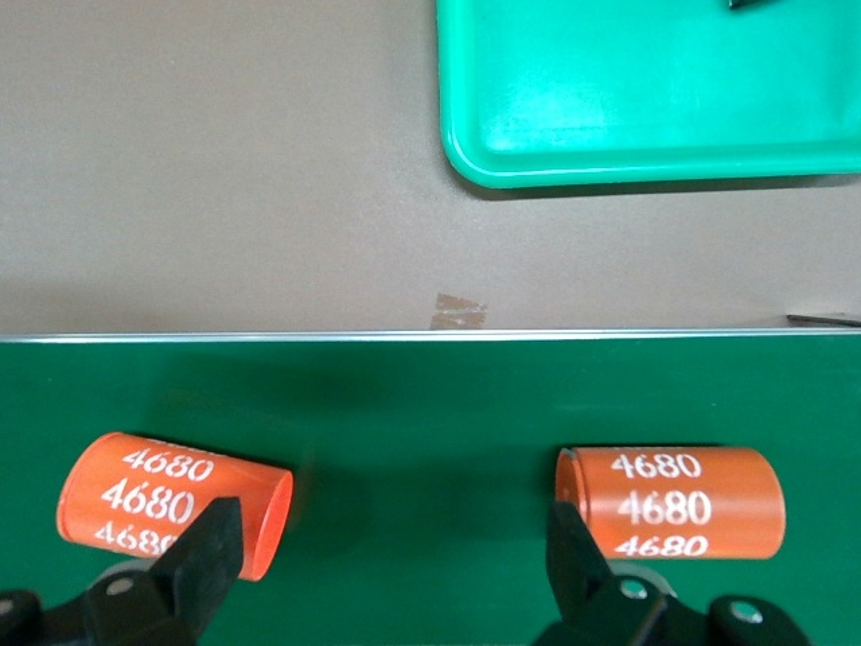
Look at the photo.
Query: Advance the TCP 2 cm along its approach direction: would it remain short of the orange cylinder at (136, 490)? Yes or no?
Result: yes
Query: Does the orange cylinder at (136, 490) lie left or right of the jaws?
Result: left
